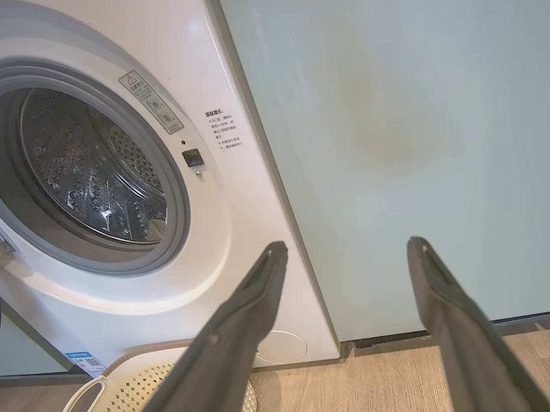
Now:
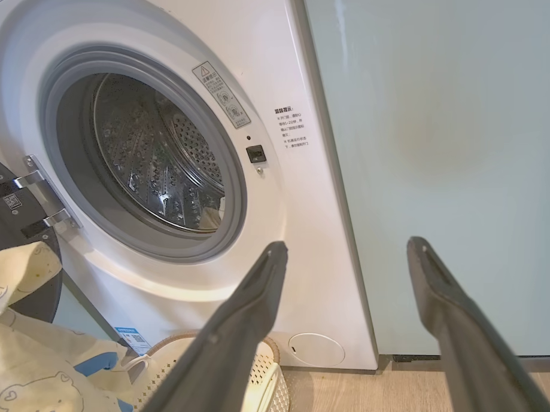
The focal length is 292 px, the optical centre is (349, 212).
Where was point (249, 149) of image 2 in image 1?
[185, 153]
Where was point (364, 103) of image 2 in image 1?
[290, 102]
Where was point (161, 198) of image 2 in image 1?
[104, 214]
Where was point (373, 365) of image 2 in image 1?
[336, 354]
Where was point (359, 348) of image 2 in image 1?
[320, 339]
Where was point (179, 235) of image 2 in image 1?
[124, 248]
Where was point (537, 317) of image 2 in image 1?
[475, 287]
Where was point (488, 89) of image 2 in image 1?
[400, 83]
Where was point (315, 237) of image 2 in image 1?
[261, 235]
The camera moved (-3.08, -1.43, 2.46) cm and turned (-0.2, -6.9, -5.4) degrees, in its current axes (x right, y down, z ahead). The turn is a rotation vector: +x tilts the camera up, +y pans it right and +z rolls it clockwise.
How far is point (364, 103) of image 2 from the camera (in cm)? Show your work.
Match in image 1: (290, 102)
Lens distortion: small
With the camera's turn undone = (290, 102) rotated by (0.2, 6.9, 5.4) degrees = (336, 99)
Disparity in x = 336 - 364 = -28 px
Pixels from centre = 336 - 349 = -13 px
Depth = (focal length * move right - pixels from centre * move ahead) / disparity = (292 * (-3.08) - (-13) * 2.46) / (-28) = (-899.36 - (-31.98)) / (-28) = -867.38 / (-28) = 31.0 cm
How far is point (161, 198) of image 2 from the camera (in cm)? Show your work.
Match in image 1: (104, 214)
Lens distortion: too large to triangulate
Depth by eye: about 53.2 cm
